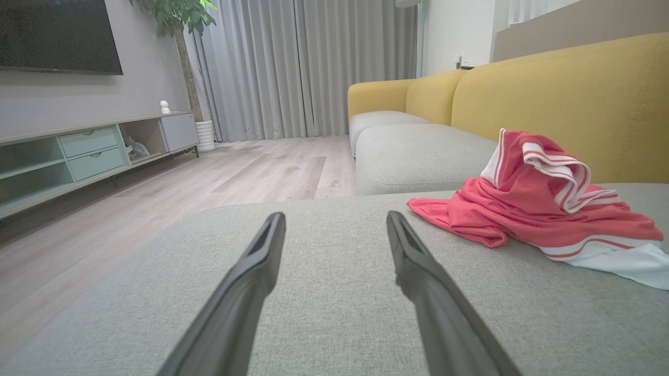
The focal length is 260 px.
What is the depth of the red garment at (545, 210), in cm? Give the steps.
Real size ≈ 10.0 cm
Endpoints: (537, 247), (561, 149)
Size in the image = √((561 - 537)² + (247 - 149)²) = 101 px
Distance from the camera = focal length × real size / size in the image = 260 × 10.0 / 101 = 25.7 cm
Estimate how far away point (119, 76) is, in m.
2.20
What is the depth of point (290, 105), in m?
3.65
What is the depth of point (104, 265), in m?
0.97
